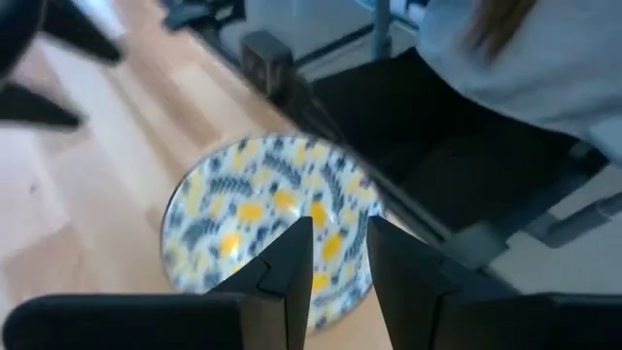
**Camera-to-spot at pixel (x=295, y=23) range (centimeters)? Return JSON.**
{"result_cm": 184.6}

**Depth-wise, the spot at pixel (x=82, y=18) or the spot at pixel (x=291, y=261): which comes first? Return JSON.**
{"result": "spot at pixel (x=291, y=261)"}

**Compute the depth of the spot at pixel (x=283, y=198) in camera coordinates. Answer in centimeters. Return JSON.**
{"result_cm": 21.8}

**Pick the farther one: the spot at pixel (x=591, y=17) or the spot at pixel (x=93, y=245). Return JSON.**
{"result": "spot at pixel (x=591, y=17)"}

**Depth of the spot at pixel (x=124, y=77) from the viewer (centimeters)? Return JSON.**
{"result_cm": 32.6}

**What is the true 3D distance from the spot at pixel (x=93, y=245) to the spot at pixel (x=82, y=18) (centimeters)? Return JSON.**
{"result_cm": 14.8}

